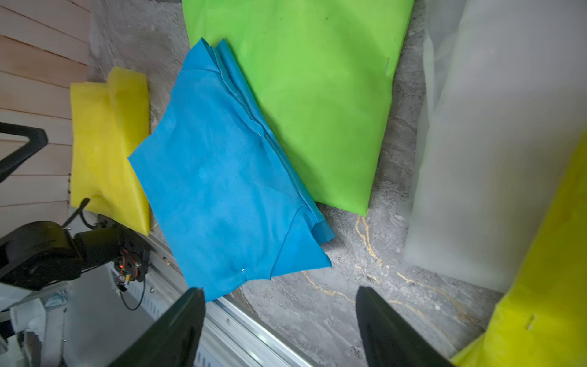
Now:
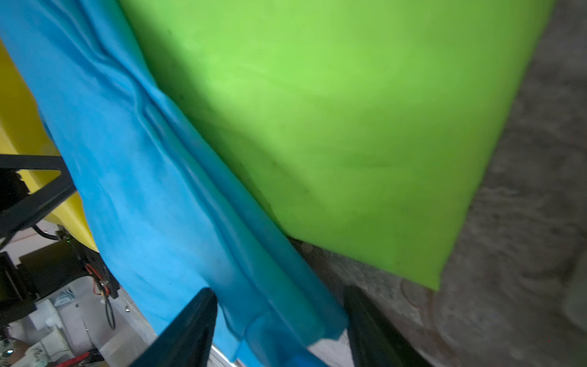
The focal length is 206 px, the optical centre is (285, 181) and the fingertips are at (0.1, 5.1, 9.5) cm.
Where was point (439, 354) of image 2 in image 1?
[372, 259]
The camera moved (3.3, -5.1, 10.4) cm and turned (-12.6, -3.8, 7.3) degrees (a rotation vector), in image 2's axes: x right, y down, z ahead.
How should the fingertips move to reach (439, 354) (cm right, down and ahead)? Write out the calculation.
Same point in image 1: (372, 259)
Lens distortion: small
With the camera's turn undone = (372, 259) rotated by (12.6, 3.8, -7.3) degrees = (390, 200)
Shift in y = 200 - 354 = -154 px
Pixels from centre = 200 - 181 = 19 px
Depth = (focal length * move down - pixels from centre * move ahead) / shift = (206 * (-5.1) - 19 * 10.4) / (-154) = (-1050.6 - 197.6) / (-154) = -1248.2 / (-154) = 8.1 cm
Right of the camera ≈ 6.1 cm
Down from the camera ≈ 6.4 cm
From the fingertips = (right, down, depth) - fingertips = (6.1, 6.4, 8.1) - (0.1, 5.1, 9.5) = (6.0, 1.3, -1.4) cm
Between the fingers? no
